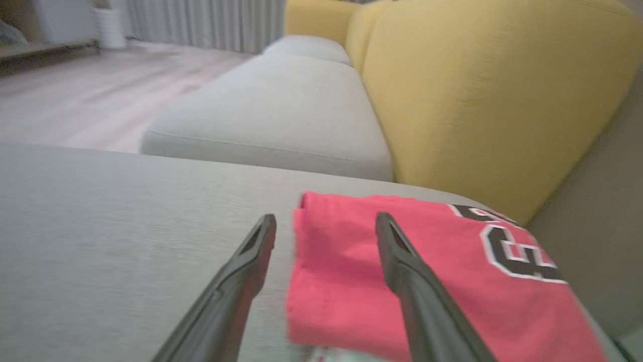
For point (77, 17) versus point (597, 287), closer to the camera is point (597, 287).
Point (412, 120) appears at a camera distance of 0.572 m.
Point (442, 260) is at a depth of 0.173 m.
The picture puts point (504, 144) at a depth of 0.438 m.
